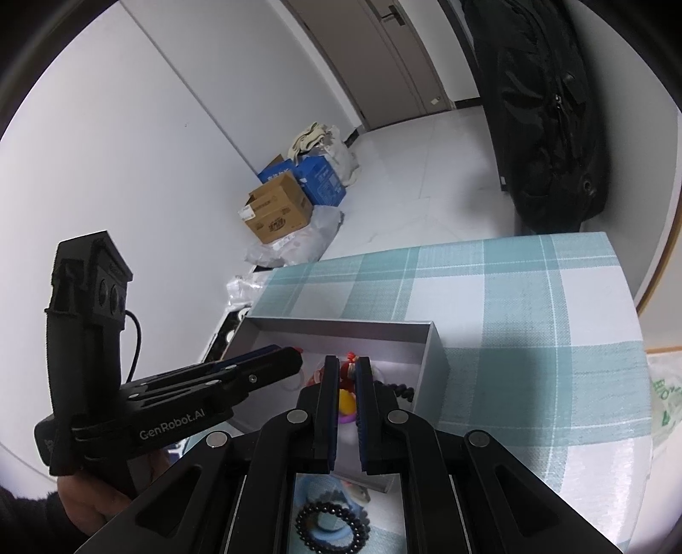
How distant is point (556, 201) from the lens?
267mm

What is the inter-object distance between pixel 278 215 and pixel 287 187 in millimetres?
130

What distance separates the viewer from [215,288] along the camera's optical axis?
1057mm

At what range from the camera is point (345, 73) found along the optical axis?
67.16 inches

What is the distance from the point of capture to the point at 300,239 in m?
1.080

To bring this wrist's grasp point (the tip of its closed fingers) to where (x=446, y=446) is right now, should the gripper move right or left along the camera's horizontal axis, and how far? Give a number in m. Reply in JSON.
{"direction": "right", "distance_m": 0.027}

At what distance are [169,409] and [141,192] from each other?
42.60 inches

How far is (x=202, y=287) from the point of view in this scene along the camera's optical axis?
1.003 metres

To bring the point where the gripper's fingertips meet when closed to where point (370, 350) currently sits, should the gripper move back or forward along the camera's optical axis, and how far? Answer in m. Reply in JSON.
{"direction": "forward", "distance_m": 0.071}

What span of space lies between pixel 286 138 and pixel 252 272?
938mm

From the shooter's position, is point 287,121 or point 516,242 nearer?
point 516,242

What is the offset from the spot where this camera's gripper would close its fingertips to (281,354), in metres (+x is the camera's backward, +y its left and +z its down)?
(-0.026, 0.042, 0.000)

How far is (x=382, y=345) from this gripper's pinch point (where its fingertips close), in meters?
0.063

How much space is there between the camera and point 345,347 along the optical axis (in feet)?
0.702

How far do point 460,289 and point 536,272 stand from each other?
7.3 centimetres

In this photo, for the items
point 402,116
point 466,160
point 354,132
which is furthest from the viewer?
point 354,132

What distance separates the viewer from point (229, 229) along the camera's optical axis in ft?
3.648

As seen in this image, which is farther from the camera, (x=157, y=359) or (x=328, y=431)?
(x=157, y=359)

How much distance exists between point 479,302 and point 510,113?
0.856 ft

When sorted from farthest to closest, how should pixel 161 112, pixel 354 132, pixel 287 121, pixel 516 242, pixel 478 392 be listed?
1. pixel 354 132
2. pixel 287 121
3. pixel 161 112
4. pixel 516 242
5. pixel 478 392

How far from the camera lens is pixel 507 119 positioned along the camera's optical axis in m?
0.247

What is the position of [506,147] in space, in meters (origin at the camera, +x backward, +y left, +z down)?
(-0.305, -0.247, -0.230)

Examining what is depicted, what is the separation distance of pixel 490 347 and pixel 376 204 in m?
1.144

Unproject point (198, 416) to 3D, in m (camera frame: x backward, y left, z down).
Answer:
(-0.091, 0.063, 0.051)

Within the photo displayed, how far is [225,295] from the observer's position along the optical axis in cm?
110.0

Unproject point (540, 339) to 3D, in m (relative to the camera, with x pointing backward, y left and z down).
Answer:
(-0.155, -0.143, 0.032)

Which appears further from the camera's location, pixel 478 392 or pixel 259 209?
pixel 259 209
